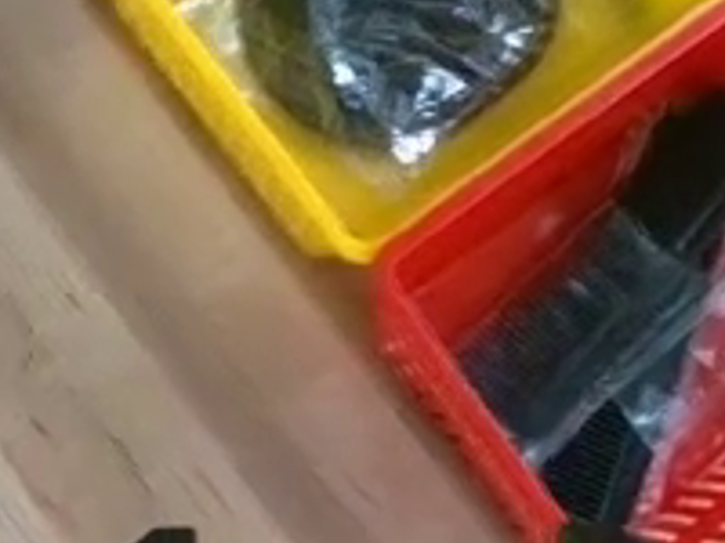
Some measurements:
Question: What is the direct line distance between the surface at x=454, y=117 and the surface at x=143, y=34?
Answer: 8.5 centimetres

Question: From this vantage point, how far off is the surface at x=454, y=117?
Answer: 31.9 centimetres

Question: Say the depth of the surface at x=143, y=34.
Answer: 30.1 centimetres

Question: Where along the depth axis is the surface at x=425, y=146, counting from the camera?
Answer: 31.4 centimetres

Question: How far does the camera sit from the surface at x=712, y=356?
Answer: 32.2 centimetres

